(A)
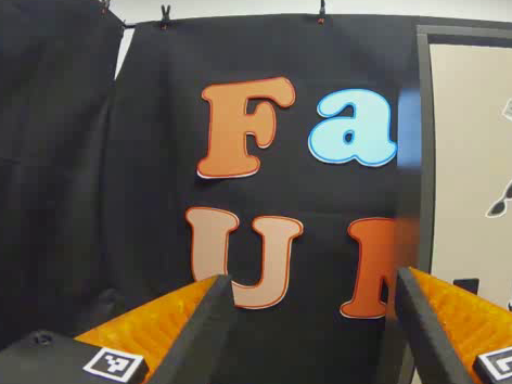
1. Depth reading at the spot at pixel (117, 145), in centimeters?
93.3 cm
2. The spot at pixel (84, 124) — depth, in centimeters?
88.6 cm
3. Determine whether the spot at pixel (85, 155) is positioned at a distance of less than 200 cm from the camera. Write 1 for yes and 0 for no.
1
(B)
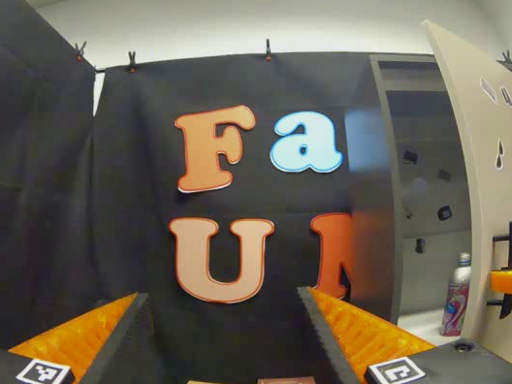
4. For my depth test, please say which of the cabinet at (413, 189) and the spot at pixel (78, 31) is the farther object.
the spot at pixel (78, 31)
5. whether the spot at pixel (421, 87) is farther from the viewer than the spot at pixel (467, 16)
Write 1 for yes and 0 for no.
0
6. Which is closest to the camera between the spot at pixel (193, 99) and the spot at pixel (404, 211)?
the spot at pixel (404, 211)
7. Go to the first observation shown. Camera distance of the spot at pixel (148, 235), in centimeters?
92.5 cm
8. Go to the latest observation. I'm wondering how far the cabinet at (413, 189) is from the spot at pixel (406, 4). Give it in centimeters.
227.5 cm
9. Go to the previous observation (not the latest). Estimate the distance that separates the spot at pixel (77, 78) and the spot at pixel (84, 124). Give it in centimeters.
15.3 cm
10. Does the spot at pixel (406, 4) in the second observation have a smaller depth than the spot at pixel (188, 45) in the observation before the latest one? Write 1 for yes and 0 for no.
0
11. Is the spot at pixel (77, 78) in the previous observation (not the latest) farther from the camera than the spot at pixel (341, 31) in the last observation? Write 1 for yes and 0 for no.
0
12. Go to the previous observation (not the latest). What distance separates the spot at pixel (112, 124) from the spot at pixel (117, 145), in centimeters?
7.4 cm
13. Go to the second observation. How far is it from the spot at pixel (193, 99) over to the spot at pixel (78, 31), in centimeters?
180.4 cm
